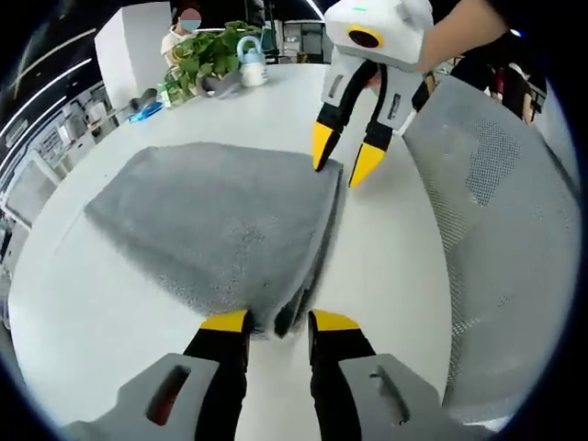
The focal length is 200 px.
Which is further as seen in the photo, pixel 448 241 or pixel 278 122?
pixel 278 122

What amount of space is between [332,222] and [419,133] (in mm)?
249

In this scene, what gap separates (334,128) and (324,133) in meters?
0.012

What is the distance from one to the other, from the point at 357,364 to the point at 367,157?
15.7 cm

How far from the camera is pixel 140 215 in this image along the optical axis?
178mm

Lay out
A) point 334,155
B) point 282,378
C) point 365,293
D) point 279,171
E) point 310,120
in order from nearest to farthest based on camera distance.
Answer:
point 282,378, point 365,293, point 279,171, point 334,155, point 310,120

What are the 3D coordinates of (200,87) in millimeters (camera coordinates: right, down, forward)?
(-296, -465, 499)

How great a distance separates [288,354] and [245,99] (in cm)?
55.9

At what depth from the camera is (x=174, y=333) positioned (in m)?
0.111

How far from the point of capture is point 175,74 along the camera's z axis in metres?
0.455

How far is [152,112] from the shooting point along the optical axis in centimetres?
55.7

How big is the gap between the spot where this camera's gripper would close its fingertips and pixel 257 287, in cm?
1.9

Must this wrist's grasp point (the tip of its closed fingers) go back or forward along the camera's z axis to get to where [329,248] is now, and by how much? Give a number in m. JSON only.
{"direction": "forward", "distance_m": 0.030}

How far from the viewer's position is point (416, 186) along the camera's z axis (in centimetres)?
19.9

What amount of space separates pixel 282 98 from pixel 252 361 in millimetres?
526

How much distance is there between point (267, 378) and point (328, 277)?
8.5 cm

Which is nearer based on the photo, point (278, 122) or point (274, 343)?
point (274, 343)

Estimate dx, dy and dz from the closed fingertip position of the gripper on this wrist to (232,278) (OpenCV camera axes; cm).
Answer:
(-3.6, -1.1, 0.7)

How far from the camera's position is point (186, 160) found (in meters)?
0.234

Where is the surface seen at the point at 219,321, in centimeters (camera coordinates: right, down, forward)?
(-3.6, 5.2, 9.0)

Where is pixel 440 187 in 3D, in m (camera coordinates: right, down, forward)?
(0.192, -0.045, 0.185)

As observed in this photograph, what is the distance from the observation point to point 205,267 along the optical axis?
0.136 meters

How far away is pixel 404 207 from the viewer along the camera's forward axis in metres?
0.179

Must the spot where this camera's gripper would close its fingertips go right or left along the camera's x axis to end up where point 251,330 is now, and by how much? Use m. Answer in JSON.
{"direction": "left", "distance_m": 0.020}

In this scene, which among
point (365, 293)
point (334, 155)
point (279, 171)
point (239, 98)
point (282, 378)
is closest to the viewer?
point (282, 378)

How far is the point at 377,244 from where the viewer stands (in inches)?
6.05

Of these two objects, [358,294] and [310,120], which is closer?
[358,294]
